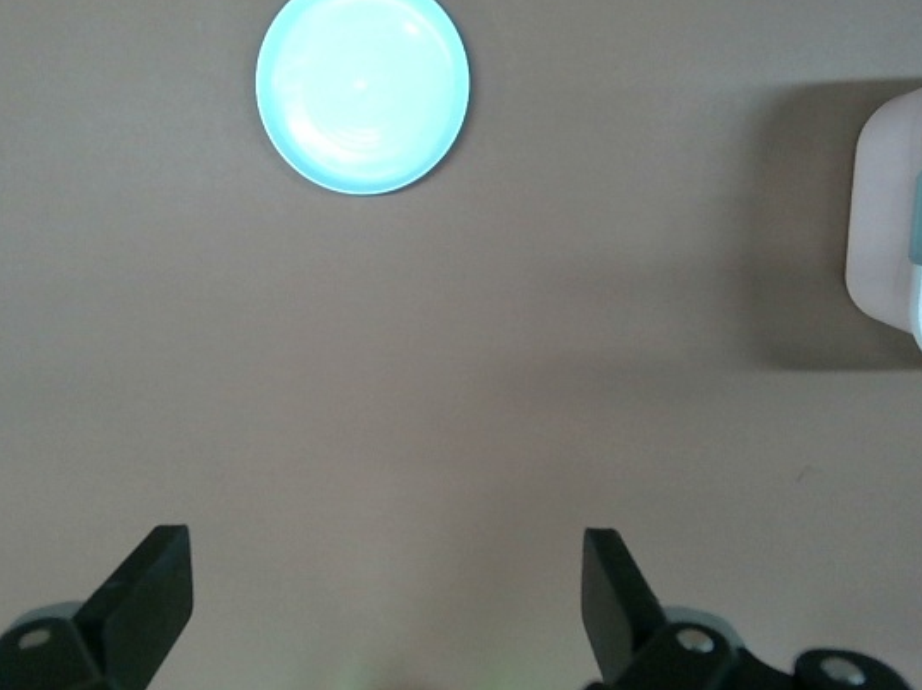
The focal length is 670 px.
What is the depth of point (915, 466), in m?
0.631
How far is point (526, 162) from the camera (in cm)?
59.7
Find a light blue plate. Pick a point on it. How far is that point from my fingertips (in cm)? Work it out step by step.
Where the fingertips would meet: at (386, 566), depth ≈ 16.4 cm
Light blue plate: at (363, 62), depth ≈ 58.2 cm
Forward = object depth - fingertip depth = 58.2 - 16.4 = 41.8 cm
Right of the fingertips ≈ -4.6 cm
Down from the fingertips ≈ -28.3 cm
Straight-line distance = sqrt(forward^2 + right^2 + down^2) = sqrt(41.8^2 + (-4.6)^2 + (-28.3)^2) = 50.7 cm
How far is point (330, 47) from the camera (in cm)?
58.1
